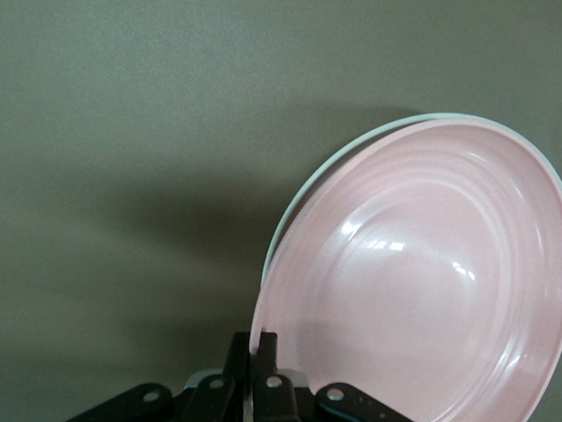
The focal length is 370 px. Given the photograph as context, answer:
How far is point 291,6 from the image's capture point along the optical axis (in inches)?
7.30

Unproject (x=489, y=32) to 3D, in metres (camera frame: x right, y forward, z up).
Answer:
(0.117, 0.208, 0.100)

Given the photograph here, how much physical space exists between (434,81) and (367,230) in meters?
0.09

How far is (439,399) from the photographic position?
0.689 feet

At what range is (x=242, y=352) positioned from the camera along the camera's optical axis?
142 mm

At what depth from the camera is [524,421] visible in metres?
0.21

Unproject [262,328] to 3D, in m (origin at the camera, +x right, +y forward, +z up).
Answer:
(-0.009, 0.172, -0.055)

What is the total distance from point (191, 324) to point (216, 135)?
0.11 meters

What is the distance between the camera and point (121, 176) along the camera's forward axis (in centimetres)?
18.7

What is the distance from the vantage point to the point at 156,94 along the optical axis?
0.18 m

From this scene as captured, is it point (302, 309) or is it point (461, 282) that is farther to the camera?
point (461, 282)

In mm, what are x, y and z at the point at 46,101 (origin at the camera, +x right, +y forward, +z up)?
(-111, 173, 52)

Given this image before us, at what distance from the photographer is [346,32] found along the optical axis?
193mm

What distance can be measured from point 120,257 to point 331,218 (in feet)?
0.37

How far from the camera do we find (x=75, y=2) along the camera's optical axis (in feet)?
0.55

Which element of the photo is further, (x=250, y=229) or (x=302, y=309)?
(x=250, y=229)

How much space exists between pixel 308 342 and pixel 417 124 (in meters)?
0.12

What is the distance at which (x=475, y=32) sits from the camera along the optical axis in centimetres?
20.6

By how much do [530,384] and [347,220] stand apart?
144 mm

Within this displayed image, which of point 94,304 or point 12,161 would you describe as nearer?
point 12,161

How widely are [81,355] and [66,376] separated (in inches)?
0.61
